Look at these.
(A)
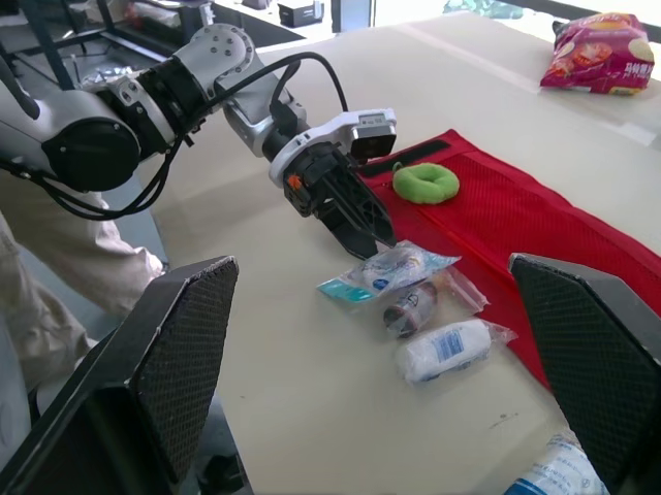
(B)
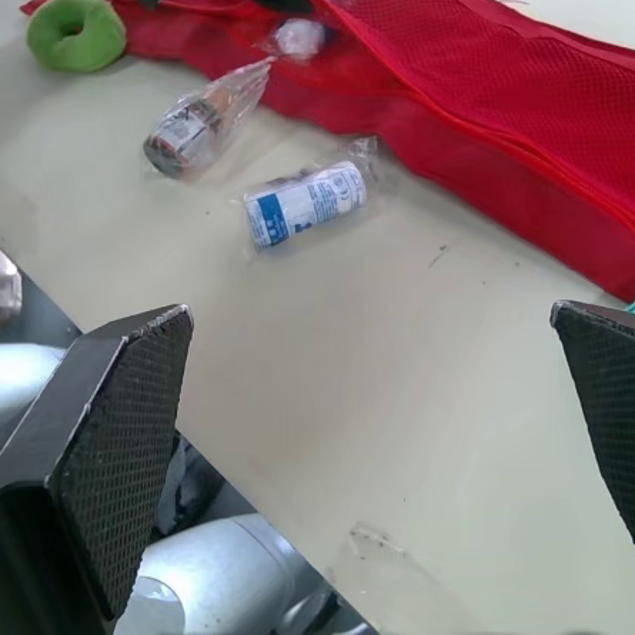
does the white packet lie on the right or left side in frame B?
left
